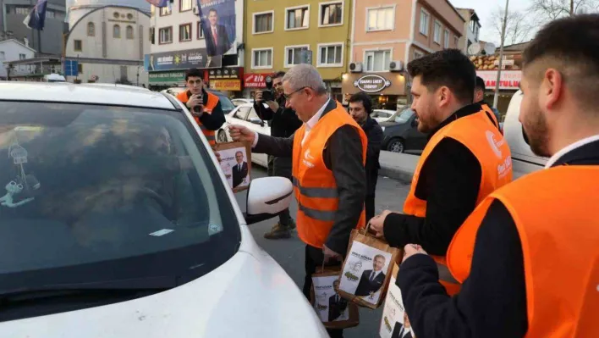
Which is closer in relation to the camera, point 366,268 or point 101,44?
point 366,268

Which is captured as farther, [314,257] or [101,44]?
[101,44]

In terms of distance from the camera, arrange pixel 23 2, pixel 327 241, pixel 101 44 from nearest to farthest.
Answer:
1. pixel 327 241
2. pixel 101 44
3. pixel 23 2

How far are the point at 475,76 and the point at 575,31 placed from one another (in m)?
0.87

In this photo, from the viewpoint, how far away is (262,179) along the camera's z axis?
2.22 metres

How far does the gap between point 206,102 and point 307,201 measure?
113 inches

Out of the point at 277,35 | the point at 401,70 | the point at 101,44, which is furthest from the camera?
the point at 101,44

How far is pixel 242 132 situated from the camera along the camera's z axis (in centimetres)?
319

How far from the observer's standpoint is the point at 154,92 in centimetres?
263

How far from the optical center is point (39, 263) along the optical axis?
1.38 m

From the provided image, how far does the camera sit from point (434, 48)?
28.9m

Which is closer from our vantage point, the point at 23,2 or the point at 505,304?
the point at 505,304

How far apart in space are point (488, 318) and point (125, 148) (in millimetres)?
1582

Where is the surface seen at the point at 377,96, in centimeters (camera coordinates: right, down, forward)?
(460, -427, 2597)

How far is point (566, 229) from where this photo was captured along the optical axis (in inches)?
31.9

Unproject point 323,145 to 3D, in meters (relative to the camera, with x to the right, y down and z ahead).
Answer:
(0.13, -0.12, 2.32)

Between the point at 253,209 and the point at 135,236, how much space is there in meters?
0.62

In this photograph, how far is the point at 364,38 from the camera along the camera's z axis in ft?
86.5

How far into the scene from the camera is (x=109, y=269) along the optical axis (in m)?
1.40

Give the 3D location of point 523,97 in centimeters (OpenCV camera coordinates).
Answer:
(54, -17, 106)

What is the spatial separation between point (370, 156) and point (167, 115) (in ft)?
9.22

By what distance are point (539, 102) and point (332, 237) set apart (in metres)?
1.39

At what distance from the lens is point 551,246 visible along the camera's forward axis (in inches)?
31.8
